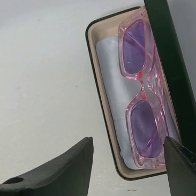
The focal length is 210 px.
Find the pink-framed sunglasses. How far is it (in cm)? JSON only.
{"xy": [143, 121], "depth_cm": 18.6}
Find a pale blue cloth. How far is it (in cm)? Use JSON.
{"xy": [111, 94], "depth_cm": 21.8}
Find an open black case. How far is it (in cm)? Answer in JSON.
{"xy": [100, 89], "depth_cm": 21.5}
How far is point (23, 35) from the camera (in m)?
0.251
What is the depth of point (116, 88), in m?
0.217
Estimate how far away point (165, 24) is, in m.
0.129
